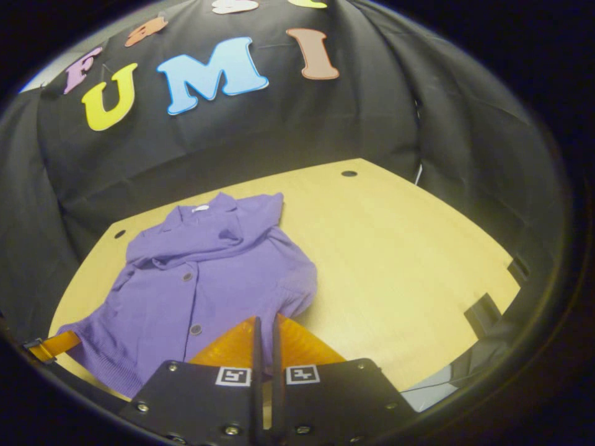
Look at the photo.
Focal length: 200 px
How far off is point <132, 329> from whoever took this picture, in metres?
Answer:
about 0.197 metres
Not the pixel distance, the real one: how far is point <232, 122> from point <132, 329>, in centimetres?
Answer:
about 69.2 centimetres
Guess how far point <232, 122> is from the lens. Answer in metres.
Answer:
about 0.558 metres
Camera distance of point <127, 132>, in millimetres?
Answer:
about 450 millimetres
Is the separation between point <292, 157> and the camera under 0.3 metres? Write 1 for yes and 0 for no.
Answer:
0
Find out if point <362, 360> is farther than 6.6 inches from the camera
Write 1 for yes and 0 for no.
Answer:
0
